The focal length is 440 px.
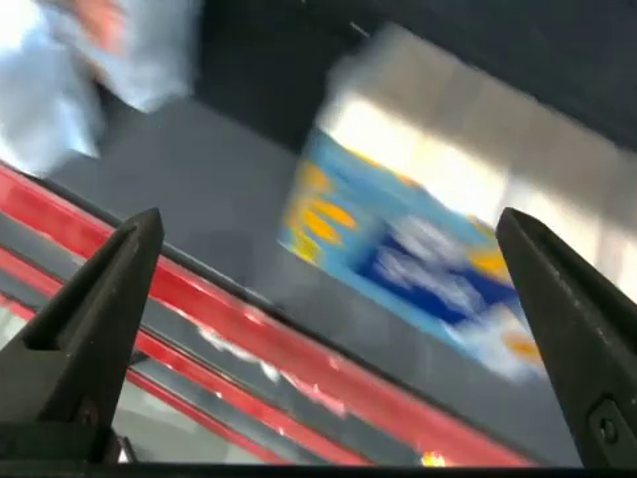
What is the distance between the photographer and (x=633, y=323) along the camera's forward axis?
0.271 ft

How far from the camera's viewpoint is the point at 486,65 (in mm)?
429

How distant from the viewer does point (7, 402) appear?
0.063 m

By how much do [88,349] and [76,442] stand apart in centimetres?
2.0

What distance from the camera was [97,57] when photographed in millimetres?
313

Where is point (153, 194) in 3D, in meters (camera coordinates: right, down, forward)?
(-0.125, -0.033, 0.321)

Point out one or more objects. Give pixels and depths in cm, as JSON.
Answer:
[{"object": "tissue pack", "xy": [442, 252], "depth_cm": 24.7}]

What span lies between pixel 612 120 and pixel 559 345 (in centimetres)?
42.9

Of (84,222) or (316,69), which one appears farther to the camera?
(316,69)

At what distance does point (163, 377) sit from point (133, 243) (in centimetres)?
103.6

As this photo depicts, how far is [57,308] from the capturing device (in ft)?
0.264

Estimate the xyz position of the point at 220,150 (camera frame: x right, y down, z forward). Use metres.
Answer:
(-0.080, -0.072, 0.353)

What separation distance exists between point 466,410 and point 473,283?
112 mm

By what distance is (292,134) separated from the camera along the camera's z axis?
14.86 inches

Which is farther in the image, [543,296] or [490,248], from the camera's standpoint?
[490,248]

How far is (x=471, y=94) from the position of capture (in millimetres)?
244

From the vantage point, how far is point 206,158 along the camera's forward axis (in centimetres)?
34.6

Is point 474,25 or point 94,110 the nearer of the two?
point 94,110
